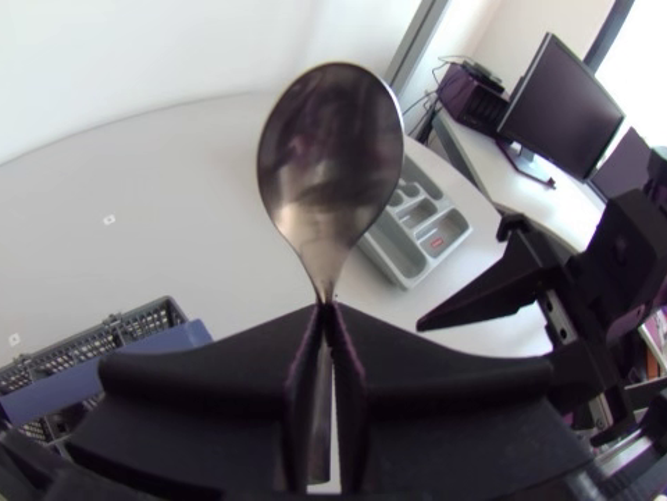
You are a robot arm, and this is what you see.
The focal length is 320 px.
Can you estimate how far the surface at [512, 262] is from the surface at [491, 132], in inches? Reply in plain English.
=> Around 51.3 inches.
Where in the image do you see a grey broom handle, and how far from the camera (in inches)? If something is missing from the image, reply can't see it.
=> can't see it
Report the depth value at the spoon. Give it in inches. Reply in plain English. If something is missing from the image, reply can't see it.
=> 3.6 inches from the camera.
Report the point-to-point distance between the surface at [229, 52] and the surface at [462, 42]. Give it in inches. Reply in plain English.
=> Around 56.7 inches, point to point.
